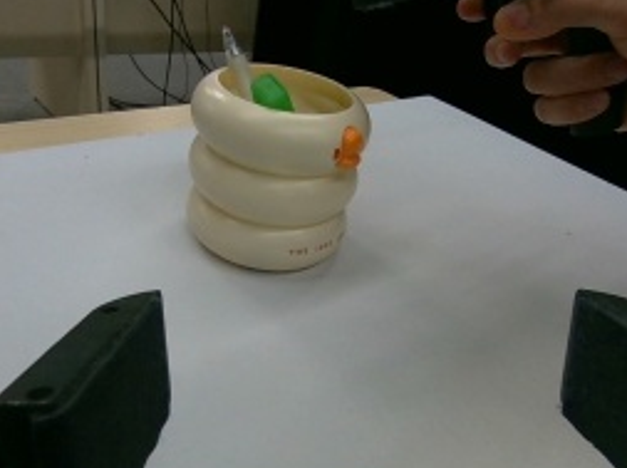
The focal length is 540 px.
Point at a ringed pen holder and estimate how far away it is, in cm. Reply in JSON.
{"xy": [276, 157], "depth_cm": 27.7}
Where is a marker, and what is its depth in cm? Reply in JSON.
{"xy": [234, 63], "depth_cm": 31.3}
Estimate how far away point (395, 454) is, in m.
0.240
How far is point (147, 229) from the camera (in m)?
0.342
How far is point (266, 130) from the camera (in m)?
0.271
